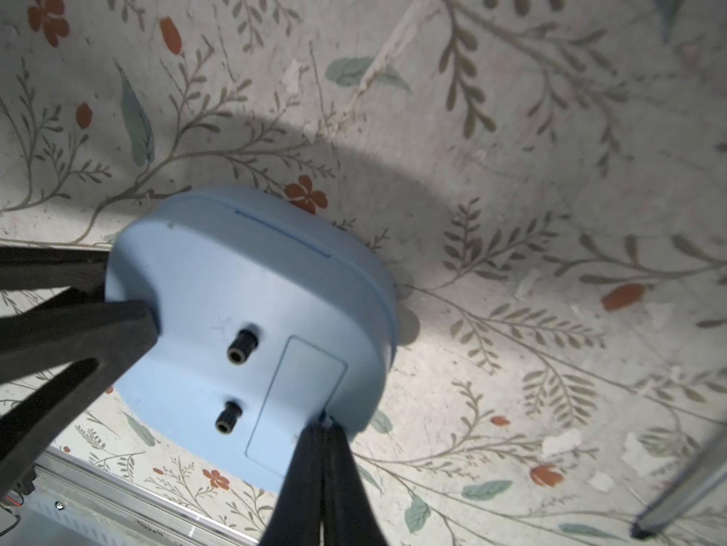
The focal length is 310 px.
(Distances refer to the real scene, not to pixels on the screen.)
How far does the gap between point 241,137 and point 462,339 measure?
103mm

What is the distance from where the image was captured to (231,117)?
9.7 centimetres

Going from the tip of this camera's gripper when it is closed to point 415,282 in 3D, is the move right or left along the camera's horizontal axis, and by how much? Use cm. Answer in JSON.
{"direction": "right", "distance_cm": 3.0}

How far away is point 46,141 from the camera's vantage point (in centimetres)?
10.9

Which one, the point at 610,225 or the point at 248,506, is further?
the point at 248,506

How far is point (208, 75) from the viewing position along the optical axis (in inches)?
3.63

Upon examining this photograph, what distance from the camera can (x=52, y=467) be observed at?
0.229m

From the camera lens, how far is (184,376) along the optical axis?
91 millimetres

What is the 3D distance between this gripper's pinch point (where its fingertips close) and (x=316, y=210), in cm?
7.1

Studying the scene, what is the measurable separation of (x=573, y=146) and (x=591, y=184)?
0.45 inches

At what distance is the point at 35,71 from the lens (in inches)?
3.86

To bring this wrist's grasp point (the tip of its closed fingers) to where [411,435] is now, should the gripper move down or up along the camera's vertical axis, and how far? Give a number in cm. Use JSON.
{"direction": "down", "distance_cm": 1.9}

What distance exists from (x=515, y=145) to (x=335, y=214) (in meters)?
0.056

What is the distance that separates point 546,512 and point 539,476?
0.022 metres

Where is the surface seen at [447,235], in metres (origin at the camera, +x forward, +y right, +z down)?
(0.104, 0.027, -0.011)

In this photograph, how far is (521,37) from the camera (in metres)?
0.081

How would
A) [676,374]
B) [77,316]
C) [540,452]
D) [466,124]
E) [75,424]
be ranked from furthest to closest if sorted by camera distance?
1. [75,424]
2. [540,452]
3. [676,374]
4. [466,124]
5. [77,316]

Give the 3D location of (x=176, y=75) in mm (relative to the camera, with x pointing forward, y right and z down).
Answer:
(93, -62, -61)

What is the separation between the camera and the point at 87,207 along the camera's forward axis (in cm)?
11.9

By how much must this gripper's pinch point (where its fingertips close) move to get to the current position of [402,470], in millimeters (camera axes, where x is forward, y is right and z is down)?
(59, 30, 41)

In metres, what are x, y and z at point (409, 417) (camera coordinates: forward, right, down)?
(0.139, 0.019, 0.059)

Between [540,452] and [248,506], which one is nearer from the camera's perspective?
[540,452]

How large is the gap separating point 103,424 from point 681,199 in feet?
0.973

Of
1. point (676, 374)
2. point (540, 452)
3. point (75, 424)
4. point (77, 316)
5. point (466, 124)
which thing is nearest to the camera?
point (77, 316)

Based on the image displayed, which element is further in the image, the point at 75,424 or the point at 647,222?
the point at 75,424

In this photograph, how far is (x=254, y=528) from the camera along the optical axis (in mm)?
204

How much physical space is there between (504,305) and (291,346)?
73 mm
